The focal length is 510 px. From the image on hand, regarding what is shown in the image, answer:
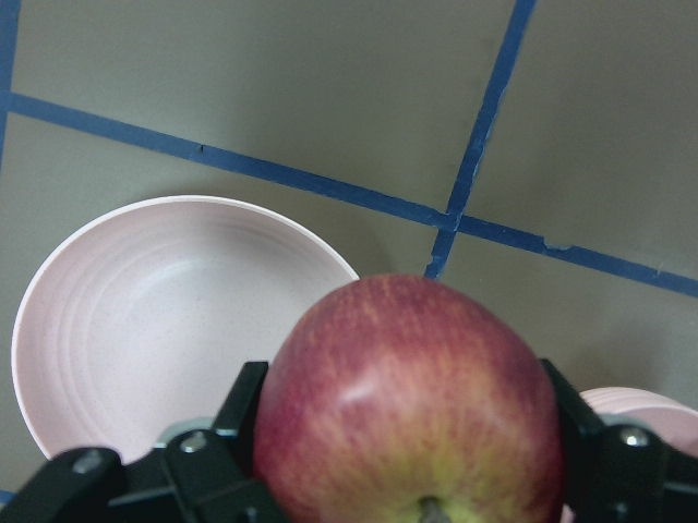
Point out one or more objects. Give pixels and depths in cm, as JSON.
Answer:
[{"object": "bare plate", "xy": [142, 316], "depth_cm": 28.2}, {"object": "apple", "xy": [408, 391], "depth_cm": 10.3}]

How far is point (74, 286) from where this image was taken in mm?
266

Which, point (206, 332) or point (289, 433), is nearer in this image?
point (289, 433)

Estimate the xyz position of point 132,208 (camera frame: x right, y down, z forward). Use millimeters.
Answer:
(-108, -24, 243)

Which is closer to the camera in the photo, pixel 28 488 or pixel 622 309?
pixel 28 488

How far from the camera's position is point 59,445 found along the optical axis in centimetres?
27.8

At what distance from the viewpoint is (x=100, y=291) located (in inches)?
10.75

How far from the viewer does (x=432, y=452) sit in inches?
3.92

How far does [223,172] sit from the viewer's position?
269mm

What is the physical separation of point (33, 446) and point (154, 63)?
23.6 cm

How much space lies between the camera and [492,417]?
0.104 m

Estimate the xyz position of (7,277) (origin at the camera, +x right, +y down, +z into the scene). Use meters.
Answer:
(-0.192, 0.010, 0.278)

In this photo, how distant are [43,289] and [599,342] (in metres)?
0.308

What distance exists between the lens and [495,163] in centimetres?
27.4

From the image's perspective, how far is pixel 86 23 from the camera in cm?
24.7

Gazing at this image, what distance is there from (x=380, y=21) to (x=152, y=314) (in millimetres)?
196

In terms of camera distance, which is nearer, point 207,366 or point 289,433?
point 289,433

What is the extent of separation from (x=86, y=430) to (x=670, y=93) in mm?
368
